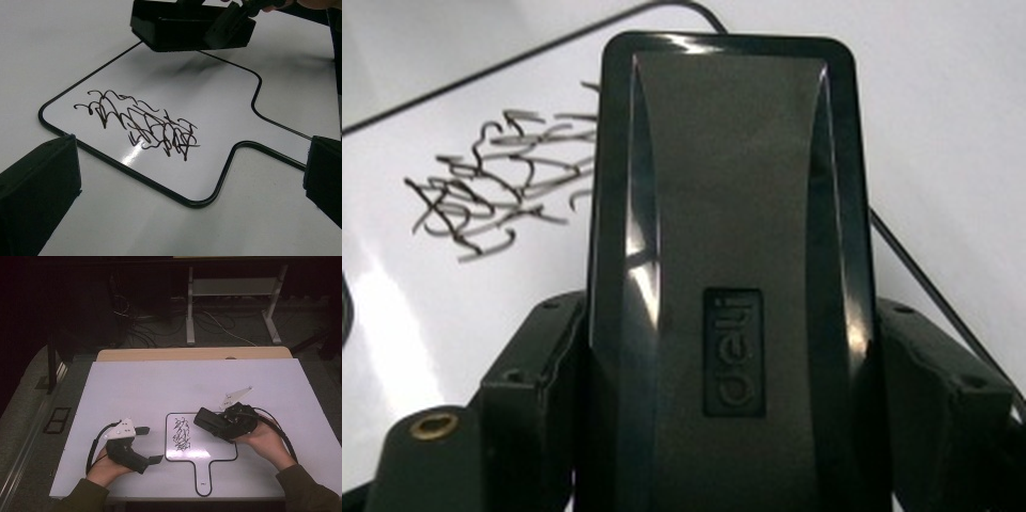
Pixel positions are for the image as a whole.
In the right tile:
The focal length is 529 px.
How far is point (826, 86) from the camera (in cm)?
8.5
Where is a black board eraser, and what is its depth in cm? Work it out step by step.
Position in the image: (724, 302)
Edges: (588, 306), (871, 306)
Size in pixels = 871 - 588 = 283 px
True size ≈ 4.2 cm
Depth = focal length · true size / size in pixels = 529 · 4.2 / 283 = 7.9 cm
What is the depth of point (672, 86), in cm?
8.6
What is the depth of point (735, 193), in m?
0.080
